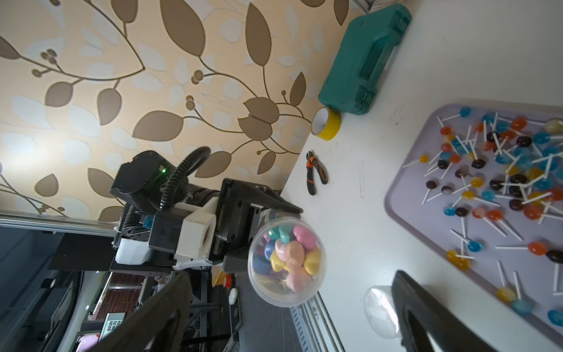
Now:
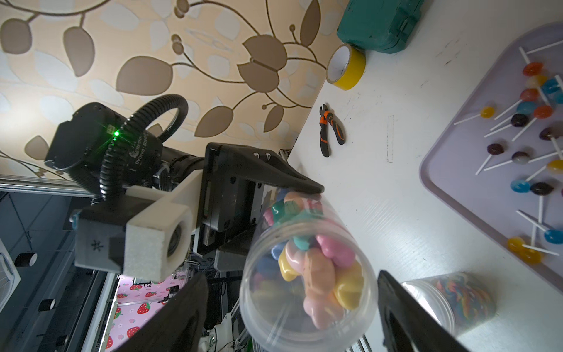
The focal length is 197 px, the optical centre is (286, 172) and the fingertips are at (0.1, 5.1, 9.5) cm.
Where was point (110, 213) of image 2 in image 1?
[171, 215]
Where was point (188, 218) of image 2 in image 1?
[213, 223]
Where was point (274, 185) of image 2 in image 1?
[268, 208]
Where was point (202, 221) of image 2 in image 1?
[215, 234]
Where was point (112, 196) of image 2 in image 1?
[168, 205]
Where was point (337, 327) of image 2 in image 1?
[305, 290]
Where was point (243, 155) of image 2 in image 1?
[248, 186]
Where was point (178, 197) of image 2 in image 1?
[207, 210]
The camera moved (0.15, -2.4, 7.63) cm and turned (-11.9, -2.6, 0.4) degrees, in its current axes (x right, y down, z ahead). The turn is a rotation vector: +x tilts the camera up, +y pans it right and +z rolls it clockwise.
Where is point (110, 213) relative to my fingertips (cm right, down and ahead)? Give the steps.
In image 1: (171, 215)
Lens distortion: small
With the camera's turn undone = (171, 215) rotated by (11.9, 2.6, -0.4) degrees = (185, 174)
Shift in x = 185 - 110 = 75 px
Pixels from centre = 185 - 286 = -101 px
Depth = (focal length * move right - pixels from centre * move ahead) / shift = (197 * 0.15 - (-101) * 7.63) / 75 = (29.55 - (-770.63)) / 75 = 800.18 / 75 = 10.7 cm
Right of the camera = (x - centre x) * depth / focal length = (110 - 286) * 10.7 / 197 = -9.6 cm
Down from the camera = (y - centre y) * depth / focal length = (213 - 172) * 10.7 / 197 = 2.2 cm
Offset = (right, down, depth) - fingertips = (-9.6, 2.2, 10.7) - (0.1, 5.1, 9.5) = (-9.7, -2.9, 1.2) cm
If I closed now, would that point be between the fingertips? no
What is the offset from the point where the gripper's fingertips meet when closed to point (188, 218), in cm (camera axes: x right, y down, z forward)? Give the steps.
In image 1: (213, 223)
Lens distortion: small
With the camera's turn undone = (213, 223) rotated by (11.9, 2.6, -0.4) degrees = (225, 181)
Shift in x = 225 - 188 = 37 px
Pixels from centre = 225 - 286 = -61 px
Depth = (focal length * move right - pixels from centre * move ahead) / shift = (197 * 0.15 - (-61) * 7.63) / 37 = (29.55 - (-465.43)) / 37 = 494.98 / 37 = 13.4 cm
Right of the camera ≈ -6.7 cm
Down from the camera ≈ 2.9 cm
Offset = (right, down, depth) - fingertips = (-6.7, 2.9, 13.4) - (0.1, 5.1, 9.5) = (-6.8, -2.2, 3.9) cm
If I closed now, would that point be between the fingertips? no
